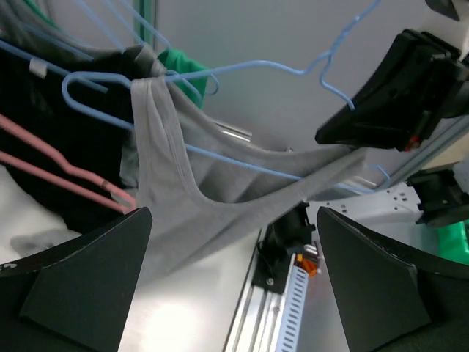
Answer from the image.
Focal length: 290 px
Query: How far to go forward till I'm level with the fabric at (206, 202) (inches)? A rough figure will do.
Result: 5 in
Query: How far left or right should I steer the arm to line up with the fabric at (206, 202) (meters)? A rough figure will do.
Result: 0.04 m to the left
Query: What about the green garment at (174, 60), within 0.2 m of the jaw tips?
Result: no
